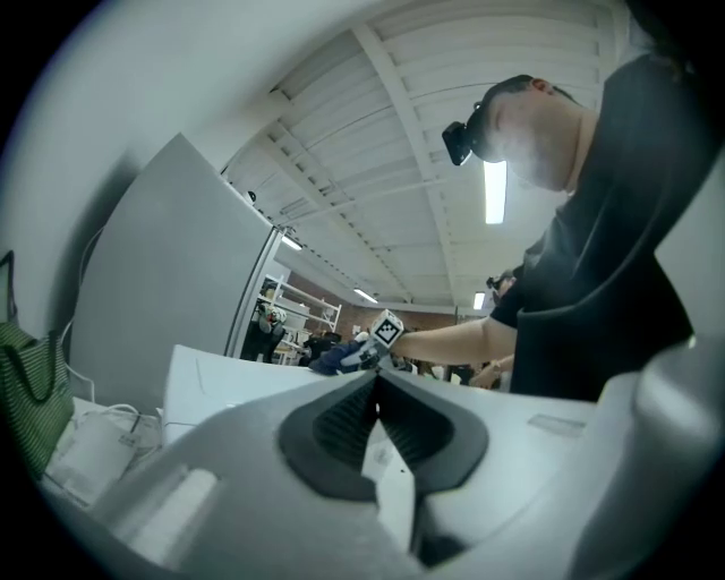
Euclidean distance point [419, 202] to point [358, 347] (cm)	209
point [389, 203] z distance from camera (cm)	215
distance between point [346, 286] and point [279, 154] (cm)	322
